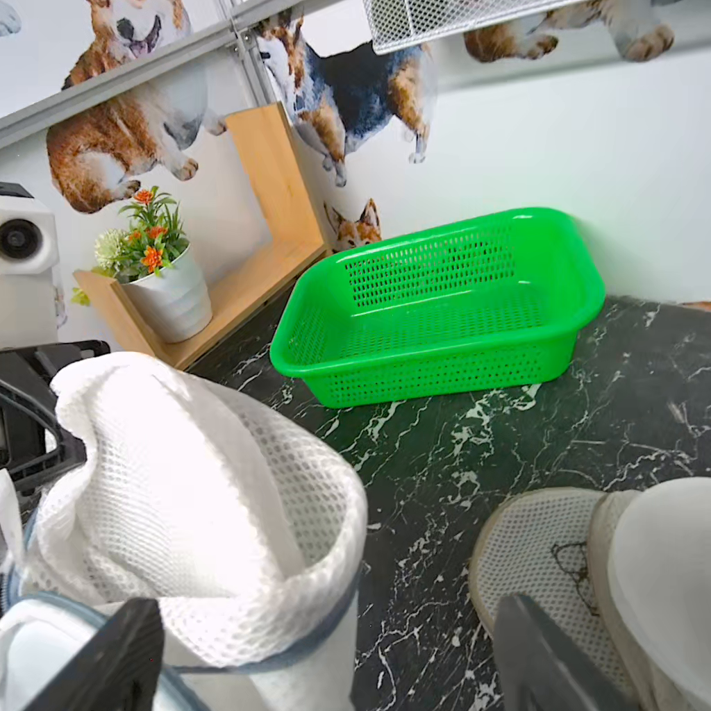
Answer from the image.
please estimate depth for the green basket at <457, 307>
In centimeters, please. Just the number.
68.8
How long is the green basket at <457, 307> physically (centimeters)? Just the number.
38.0
